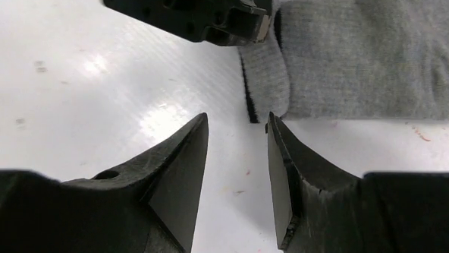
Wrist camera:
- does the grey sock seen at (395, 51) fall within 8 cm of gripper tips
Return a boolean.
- False
